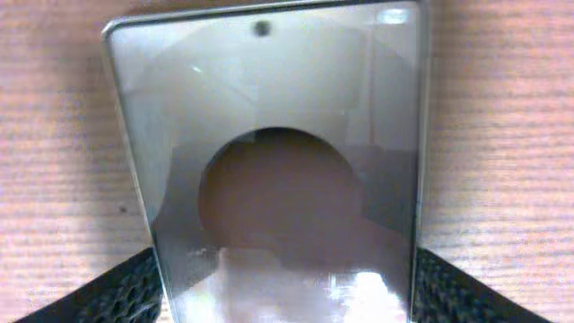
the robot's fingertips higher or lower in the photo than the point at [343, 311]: higher
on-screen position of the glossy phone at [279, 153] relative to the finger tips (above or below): above
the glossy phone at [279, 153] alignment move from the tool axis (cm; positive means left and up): [0.2, 3.8]
